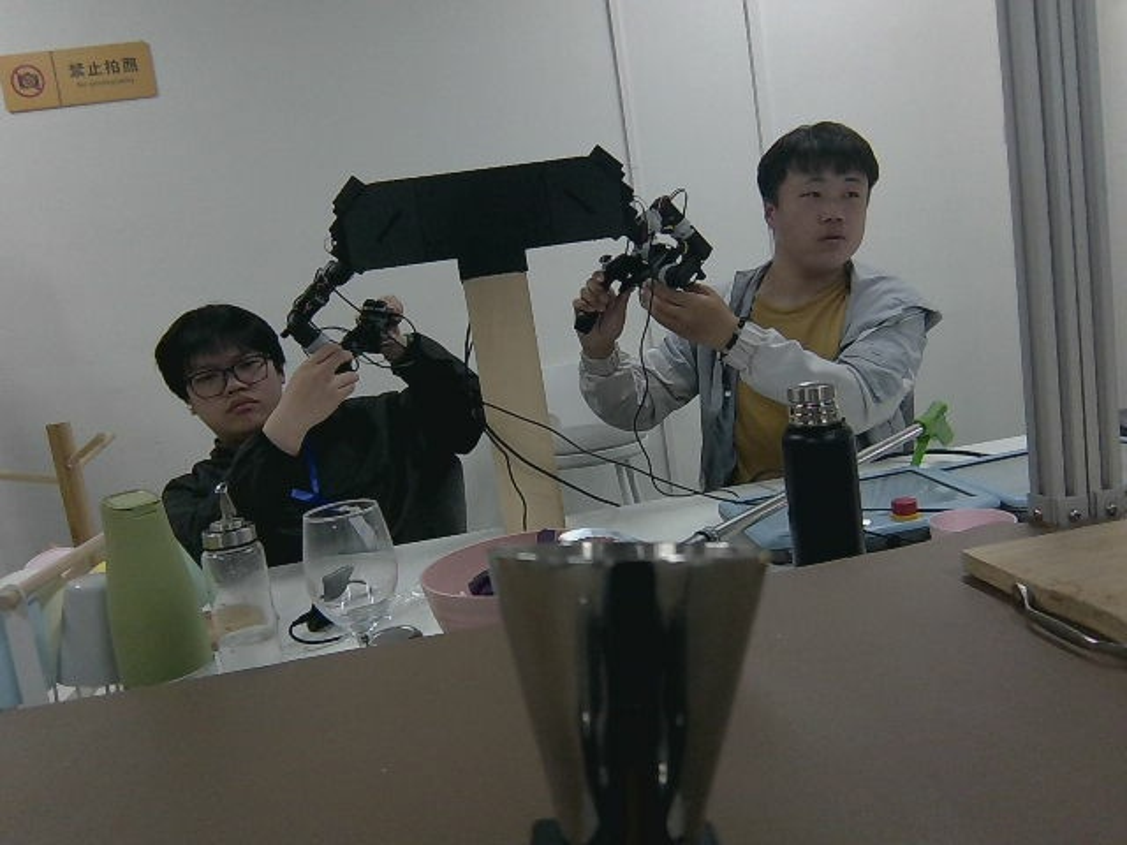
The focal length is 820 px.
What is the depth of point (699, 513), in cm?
121.5
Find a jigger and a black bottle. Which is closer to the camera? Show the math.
Jigger: at (627, 634), depth ≈ 11.7 cm
Black bottle: at (819, 449), depth ≈ 77.8 cm
Compare the depths: 11.7 < 77.8
Closer to the camera: jigger
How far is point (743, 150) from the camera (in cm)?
251.6
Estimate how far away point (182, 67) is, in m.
2.266
